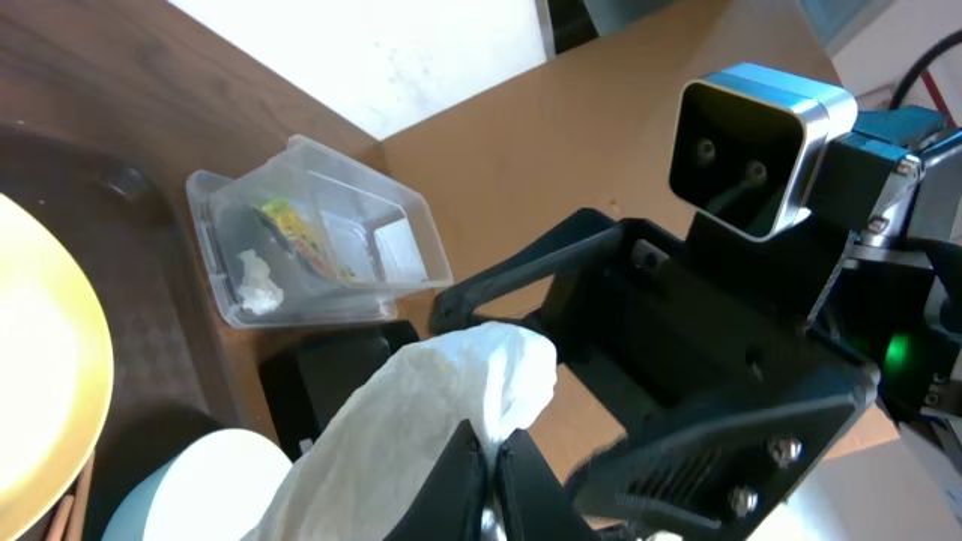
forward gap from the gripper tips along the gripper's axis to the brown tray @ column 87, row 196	9.0 inches.
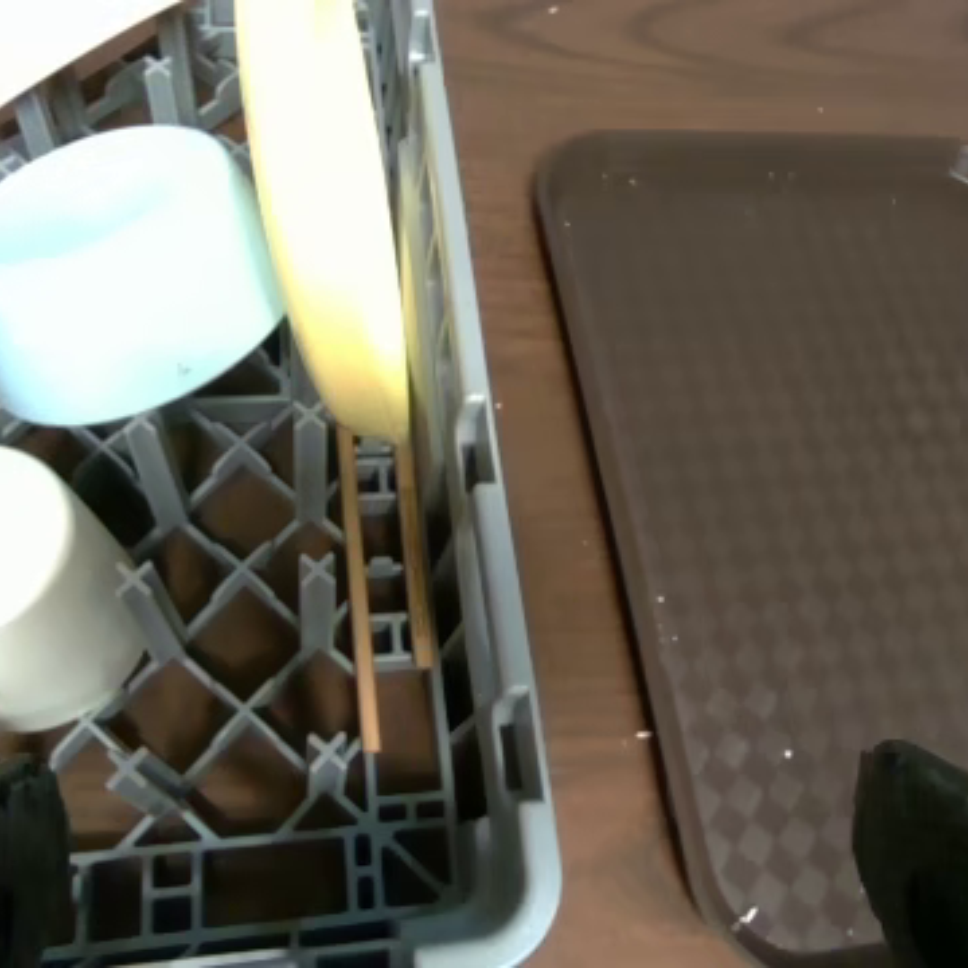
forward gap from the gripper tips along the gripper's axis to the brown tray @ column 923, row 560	10.6 inches.
